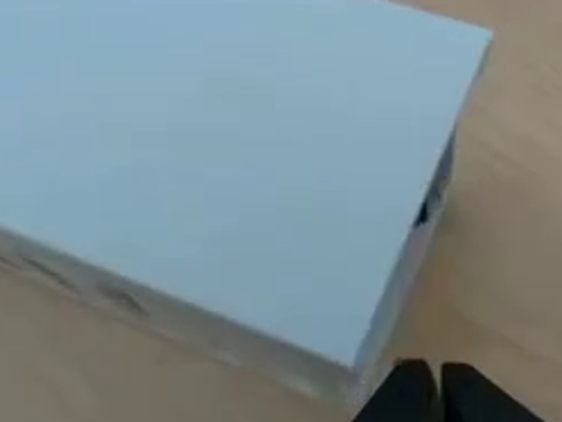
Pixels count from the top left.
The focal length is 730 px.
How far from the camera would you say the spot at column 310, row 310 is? It's roughly 3.6 inches from the lens.
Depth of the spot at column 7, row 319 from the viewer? The camera is 7.0 inches from the spot at column 7, row 319.
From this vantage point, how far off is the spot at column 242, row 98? Its depth is about 4.2 inches.
